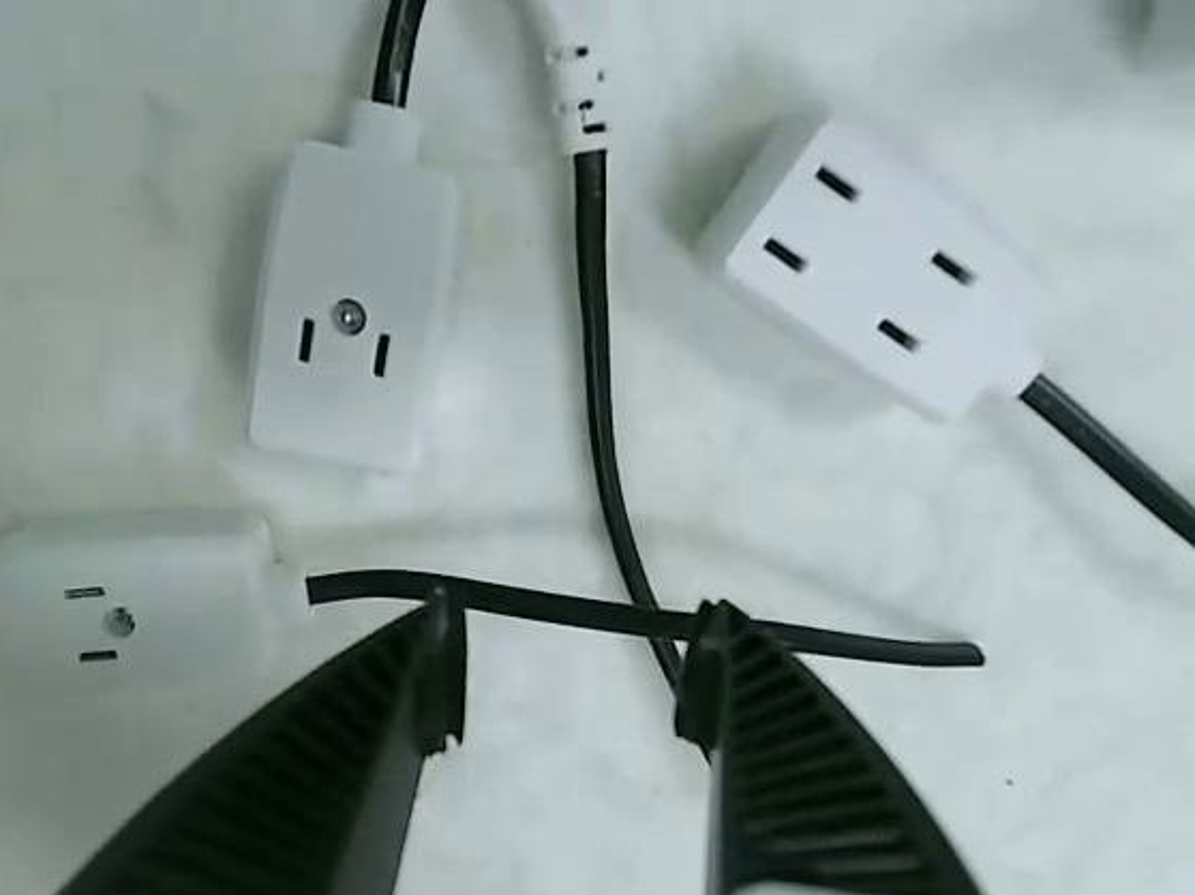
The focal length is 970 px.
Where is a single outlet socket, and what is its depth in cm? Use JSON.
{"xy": [350, 300], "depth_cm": 15.2}
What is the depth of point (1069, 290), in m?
0.165
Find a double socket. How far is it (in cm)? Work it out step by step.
Location: (885, 258)
Edges: (745, 171), (1033, 379)
Span in the image = sqrt((1033 - 745)**2 + (379 - 171)**2) = 355 px
Real span ~ 5.7 cm
Distance from the camera = focal length * real span / span in the image = 970 * 5.7 / 355 = 15.6 cm
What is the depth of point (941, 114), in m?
0.158
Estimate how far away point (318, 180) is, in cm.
14.8
